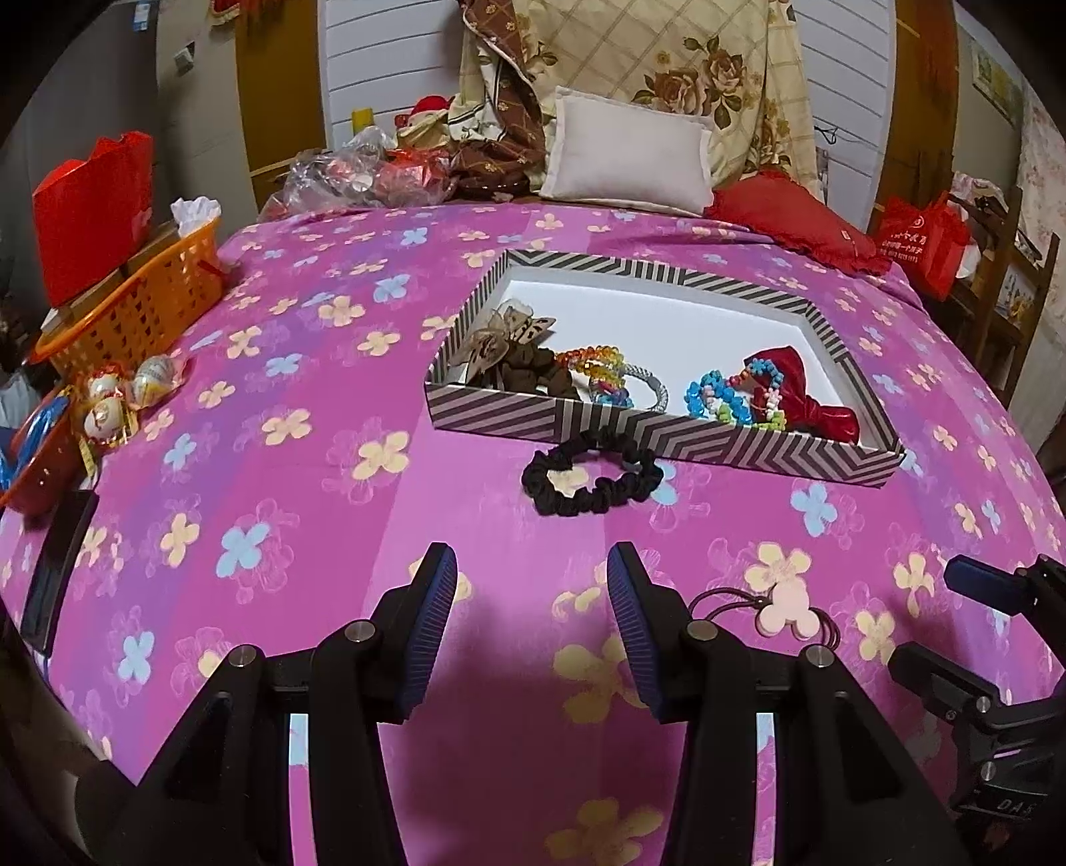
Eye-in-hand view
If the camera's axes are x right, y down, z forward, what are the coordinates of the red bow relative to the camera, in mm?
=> [211, -18, 234]
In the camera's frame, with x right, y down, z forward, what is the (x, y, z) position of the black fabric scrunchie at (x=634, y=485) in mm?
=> [53, 20, 211]
